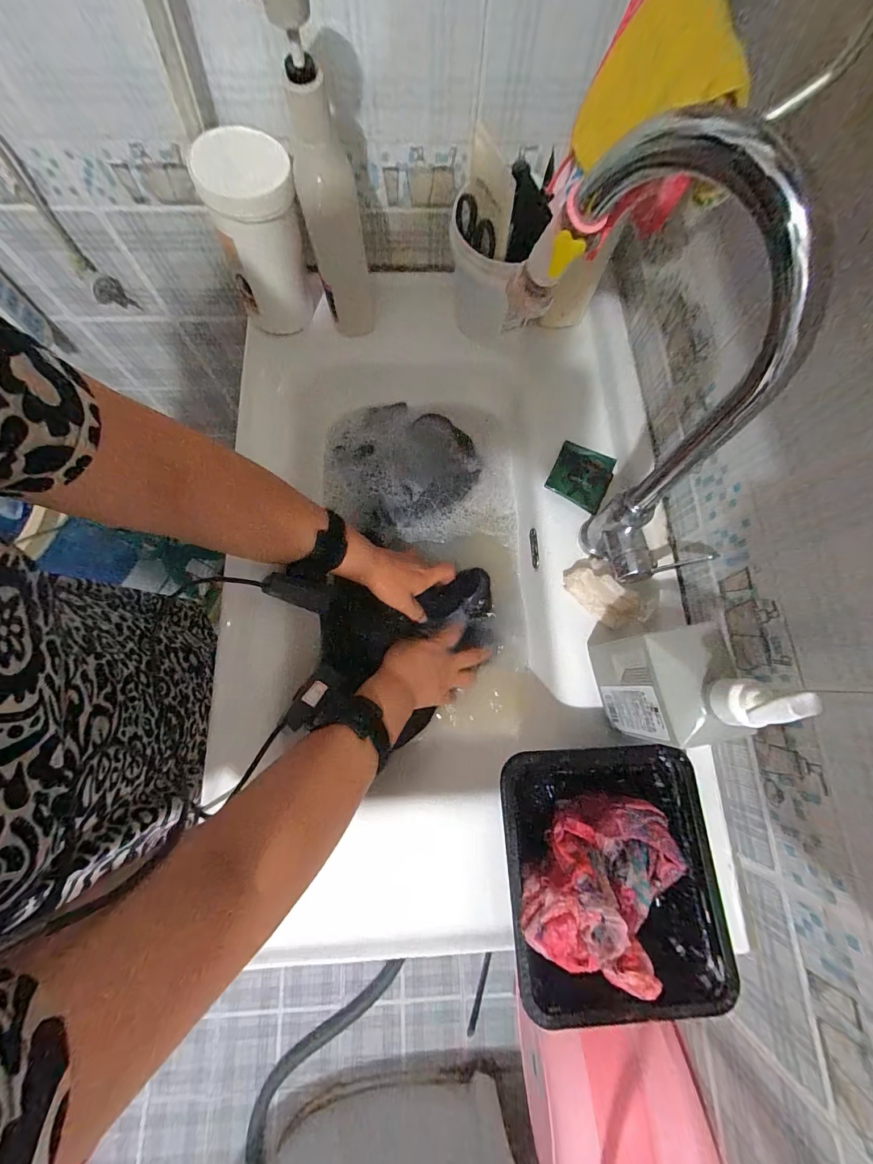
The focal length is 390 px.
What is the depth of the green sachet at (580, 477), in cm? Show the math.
Edges: (593, 450), (570, 502)
Actual size ≈ 6.8 cm
Size in pixels = √((593 - 570)² + (502 - 450)²) = 57 px
Distance from the camera = focal length · actual size / size in pixels = 390 · 6.8 / 57 = 46.5 cm
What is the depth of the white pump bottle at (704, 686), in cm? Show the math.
Edges: (601, 703), (818, 697)
Actual size ≈ 17.5 cm
Size in pixels = √((818 - 601)² + (703 - 697)²) = 217 px
Distance from the camera = focal length · actual size / size in pixels = 390 · 17.5 / 217 = 31.5 cm
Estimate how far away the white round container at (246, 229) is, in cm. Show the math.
Edges: (222, 126), (300, 331)
Actual size ≈ 25.6 cm
Size in pixels = √((300 - 222)² + (331 - 126)²) = 219 px
Distance from the camera = focal length · actual size / size in pixels = 390 · 25.6 / 219 = 45.6 cm
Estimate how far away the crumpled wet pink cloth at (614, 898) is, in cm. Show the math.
Edges: (618, 796), (582, 975)
Actual size ≈ 15.0 cm
Size in pixels = √((618 - 582)² + (975 - 796)²) = 183 px
Distance from the camera = focal length · actual size / size in pixels = 390 · 15.0 / 183 = 32.0 cm
